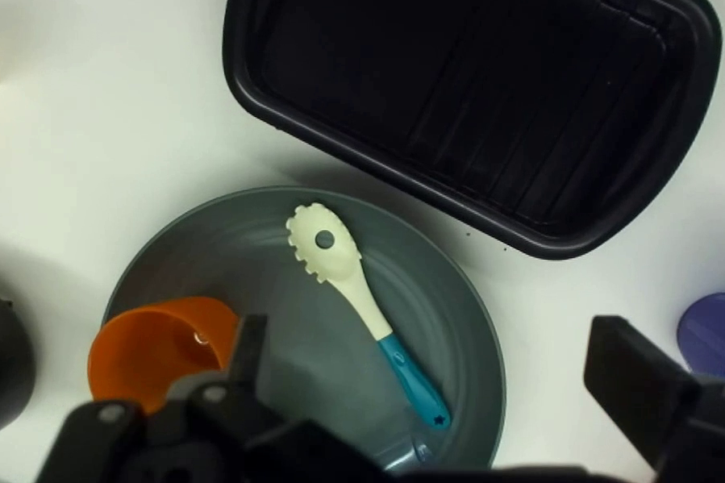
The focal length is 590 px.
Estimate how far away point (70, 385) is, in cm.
42.1
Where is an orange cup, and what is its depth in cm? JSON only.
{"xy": [147, 354], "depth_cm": 36.2}
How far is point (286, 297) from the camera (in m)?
0.378
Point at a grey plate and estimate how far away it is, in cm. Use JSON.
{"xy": [285, 253], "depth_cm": 37.2}
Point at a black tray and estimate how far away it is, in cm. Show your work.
Location: (471, 89)
Edge pixels: (251, 114), (705, 114)
Apparent span = 705 − 251 = 454 px
Physical span ≈ 23.9 cm
Distance = focal length × physical span ÷ apparent span = 590 × 23.9 ÷ 454 = 31.1 cm
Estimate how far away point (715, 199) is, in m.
0.337
